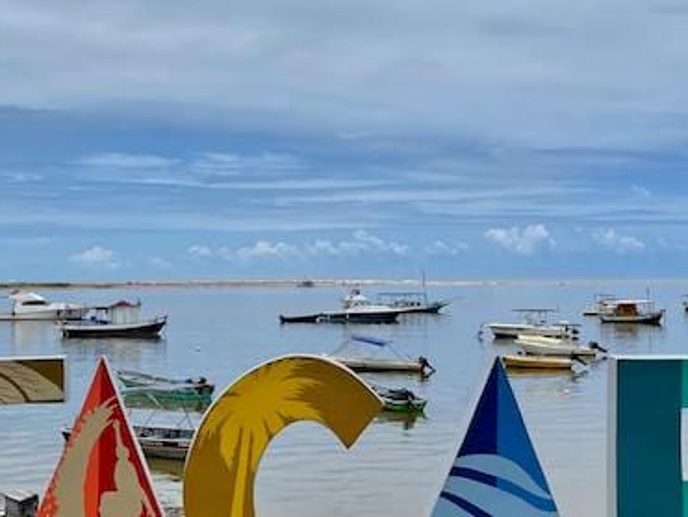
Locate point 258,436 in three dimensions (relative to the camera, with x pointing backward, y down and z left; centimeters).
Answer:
(-558, 82, 40)

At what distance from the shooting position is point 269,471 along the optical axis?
30.8 m

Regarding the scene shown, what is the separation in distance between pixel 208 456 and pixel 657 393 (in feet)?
6.79

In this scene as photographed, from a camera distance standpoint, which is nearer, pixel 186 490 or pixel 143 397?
pixel 186 490

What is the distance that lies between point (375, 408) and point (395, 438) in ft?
109

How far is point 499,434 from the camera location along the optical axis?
5.57 m

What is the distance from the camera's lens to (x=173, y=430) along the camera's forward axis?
3136 centimetres

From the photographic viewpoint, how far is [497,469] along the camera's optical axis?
5.58 meters

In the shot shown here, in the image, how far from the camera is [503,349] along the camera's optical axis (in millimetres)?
75317

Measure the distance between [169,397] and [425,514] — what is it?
28.5 metres

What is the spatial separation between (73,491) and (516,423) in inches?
81.4

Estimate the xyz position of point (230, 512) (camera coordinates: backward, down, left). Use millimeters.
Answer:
(-5526, 1152, 519)

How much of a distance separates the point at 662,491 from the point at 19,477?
26.7 m

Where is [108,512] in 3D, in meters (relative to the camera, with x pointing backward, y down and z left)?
(-5.60, 1.17, 1.09)

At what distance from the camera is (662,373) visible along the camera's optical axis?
5.57m

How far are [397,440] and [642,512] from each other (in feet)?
107

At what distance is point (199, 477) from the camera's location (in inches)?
219

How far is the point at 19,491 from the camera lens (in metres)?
23.8

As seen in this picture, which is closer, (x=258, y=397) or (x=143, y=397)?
(x=258, y=397)

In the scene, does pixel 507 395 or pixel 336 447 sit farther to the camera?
pixel 336 447

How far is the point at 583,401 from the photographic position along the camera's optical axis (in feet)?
163
